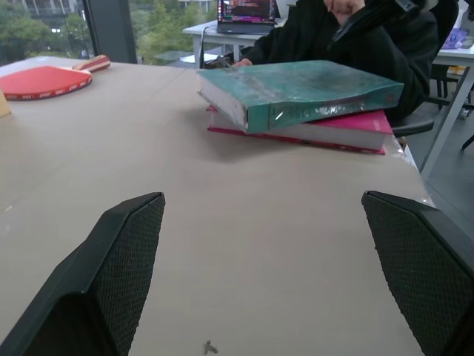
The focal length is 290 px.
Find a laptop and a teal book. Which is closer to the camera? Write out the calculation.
Laptop: at (239, 16), depth ≈ 128.1 cm
Teal book: at (269, 96), depth ≈ 31.3 cm
Compare the depths: 31.3 < 128.1
Answer: teal book
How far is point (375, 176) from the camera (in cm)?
29.6
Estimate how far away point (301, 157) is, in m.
0.322
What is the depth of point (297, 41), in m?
0.820
